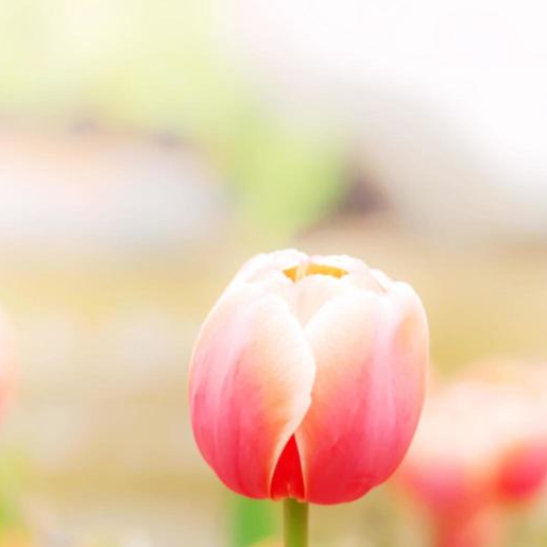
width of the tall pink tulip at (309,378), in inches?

2.3 in.

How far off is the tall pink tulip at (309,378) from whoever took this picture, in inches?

20.9 in.

